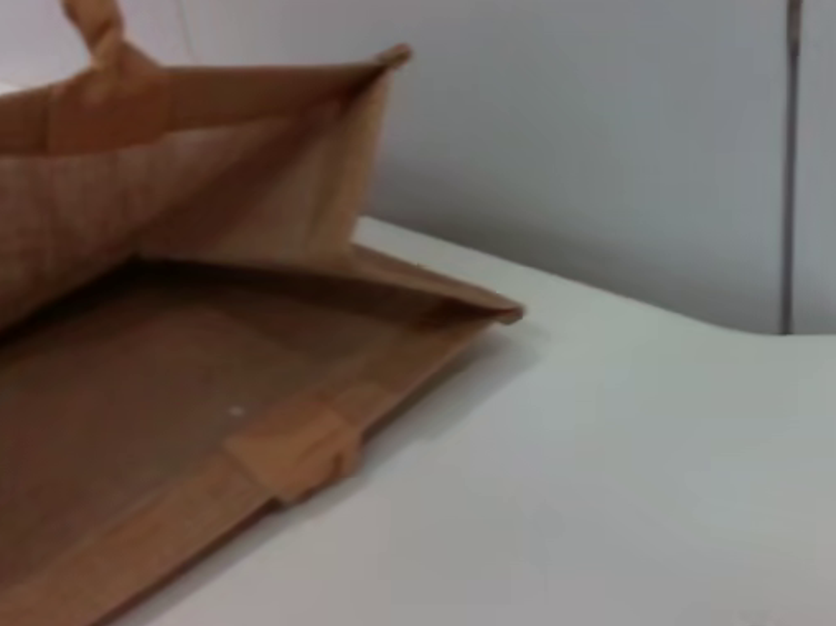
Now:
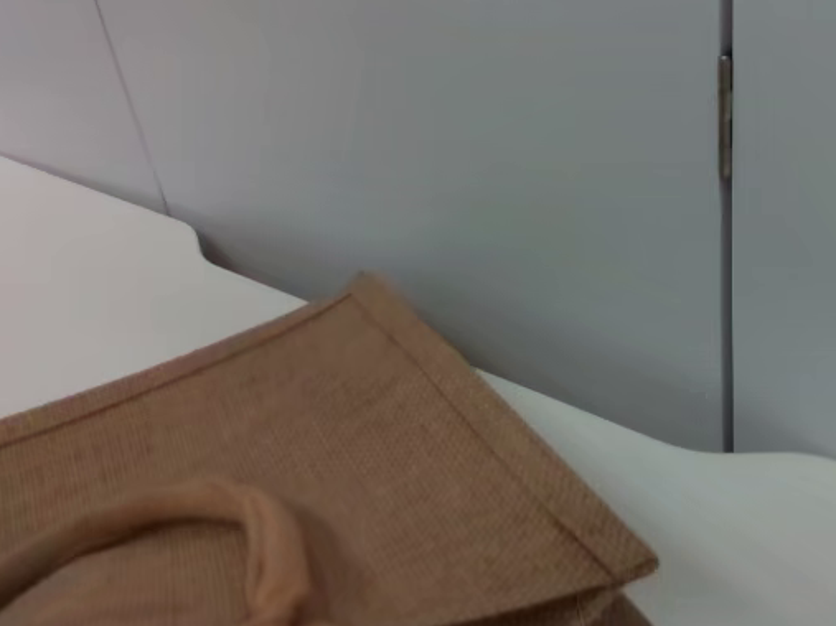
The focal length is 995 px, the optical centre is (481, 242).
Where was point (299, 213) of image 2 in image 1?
hidden
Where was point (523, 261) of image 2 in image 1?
[577, 164]
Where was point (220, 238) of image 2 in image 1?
hidden
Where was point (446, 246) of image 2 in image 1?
[499, 155]
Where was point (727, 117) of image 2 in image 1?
out of view
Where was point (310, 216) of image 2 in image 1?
hidden
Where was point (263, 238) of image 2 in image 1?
hidden
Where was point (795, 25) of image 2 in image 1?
out of view
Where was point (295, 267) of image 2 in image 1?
hidden
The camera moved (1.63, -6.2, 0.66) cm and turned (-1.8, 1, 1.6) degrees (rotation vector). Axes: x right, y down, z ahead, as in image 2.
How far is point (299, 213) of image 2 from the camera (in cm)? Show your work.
Match in image 1: hidden, so can't triangulate
Estimated depth ≈ 57.0 cm
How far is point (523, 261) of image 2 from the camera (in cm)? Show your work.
Match in image 1: (577, 164)
Lens distortion: small
Corrected for the turn = (577, 164) rotated by (1.8, -1, -1.6) degrees = (557, 130)
Shift in y = 130 - 261 = -131 px
Pixels from centre = 130 - 242 = -112 px
Depth = (focal length × move down - pixels from centre × move ahead) / shift = (995 × (-6.2) - (-112) × 0.66) / (-131) = (-6169 - (-73.92)) / (-131) = -6095.08 / (-131) = 46.5 cm
